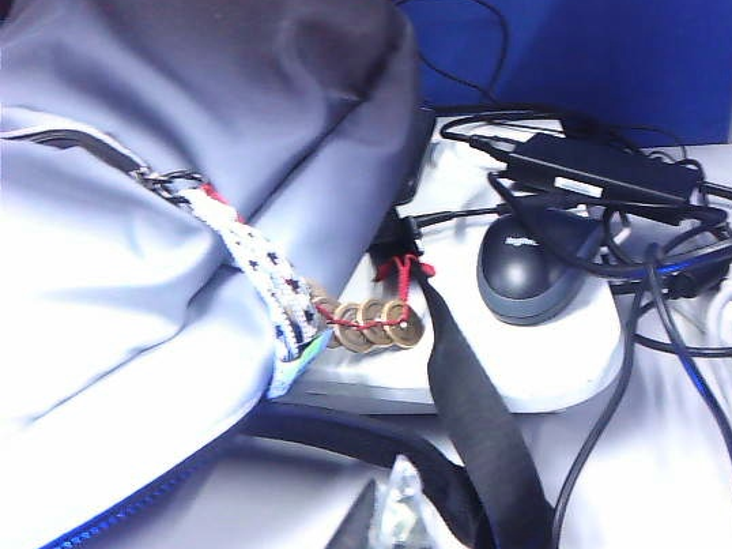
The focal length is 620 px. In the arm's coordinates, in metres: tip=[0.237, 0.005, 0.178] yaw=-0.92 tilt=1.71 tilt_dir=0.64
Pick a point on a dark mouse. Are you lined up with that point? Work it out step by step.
Dark mouse: pixel (524, 277)
Where the gripper would land if lowered vertically: below the image
Gap right in the image ≈ 0.040 m
Gap up in the image ≈ 0.225 m
Image right, in the arm's axes = (cos(yaw), sin(yaw)) = (cos(-0.92), sin(-0.92)) = (0.606, -0.796)
Image up, in the arm's axes = (-sin(yaw), cos(yaw)) = (0.796, 0.606)
Move = gap right × image right + gap up × image up = 0.040 × (0.606, -0.796) + 0.225 × (0.796, 0.606) = (0.203, 0.105) m
Goal = tip + move = (0.237, 0.005) + (0.203, 0.105) = (0.440, 0.110) m
Distance to move = √(0.203² + 0.105²) = 0.229 m
Lined up (within 0.02 m)? 0.229 ≥ 0.02, so no
